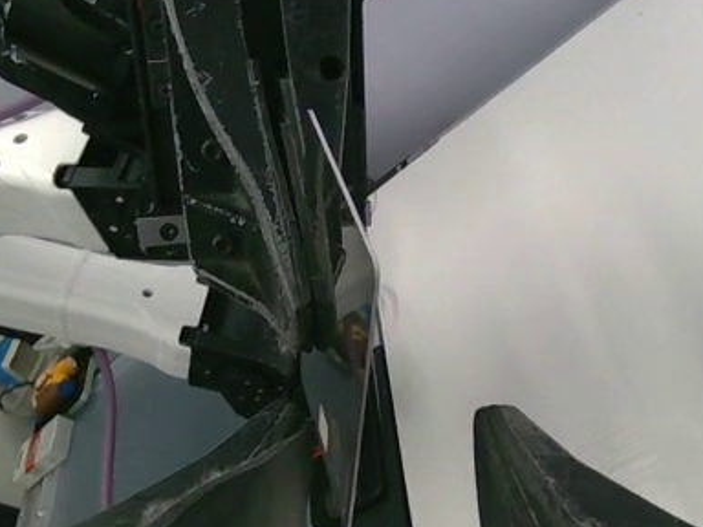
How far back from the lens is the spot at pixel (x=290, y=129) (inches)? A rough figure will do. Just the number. 8
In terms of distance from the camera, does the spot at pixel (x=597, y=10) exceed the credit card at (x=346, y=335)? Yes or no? yes
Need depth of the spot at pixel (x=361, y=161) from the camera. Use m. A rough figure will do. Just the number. 0.24
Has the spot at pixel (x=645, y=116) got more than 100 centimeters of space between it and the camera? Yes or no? no
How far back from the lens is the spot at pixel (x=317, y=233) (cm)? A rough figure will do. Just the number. 18
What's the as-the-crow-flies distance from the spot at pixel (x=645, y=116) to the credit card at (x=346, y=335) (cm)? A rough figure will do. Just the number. 42
